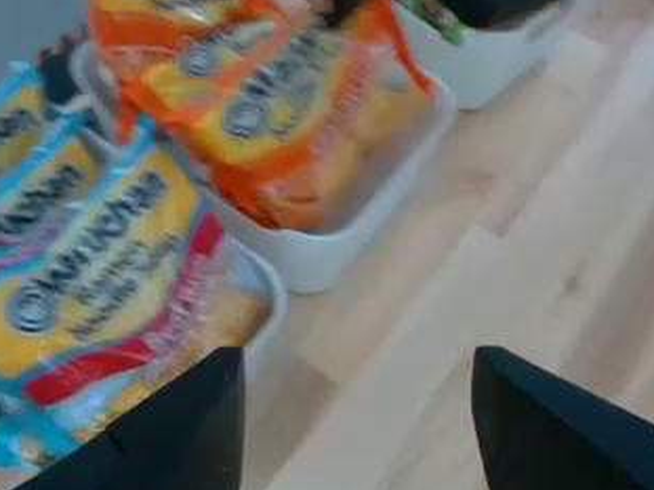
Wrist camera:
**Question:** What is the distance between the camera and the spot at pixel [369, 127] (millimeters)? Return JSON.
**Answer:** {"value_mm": 407}

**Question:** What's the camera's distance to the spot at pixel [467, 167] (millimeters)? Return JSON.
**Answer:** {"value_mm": 487}

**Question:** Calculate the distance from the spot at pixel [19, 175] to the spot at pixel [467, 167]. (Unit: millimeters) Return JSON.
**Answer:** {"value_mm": 296}

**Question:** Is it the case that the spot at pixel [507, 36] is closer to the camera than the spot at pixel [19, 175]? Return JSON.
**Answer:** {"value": false}

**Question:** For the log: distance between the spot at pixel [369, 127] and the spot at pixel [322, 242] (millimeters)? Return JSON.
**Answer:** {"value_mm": 90}

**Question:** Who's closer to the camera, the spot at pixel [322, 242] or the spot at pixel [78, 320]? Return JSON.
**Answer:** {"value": "spot at pixel [78, 320]"}

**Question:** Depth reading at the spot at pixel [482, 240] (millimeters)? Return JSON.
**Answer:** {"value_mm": 456}

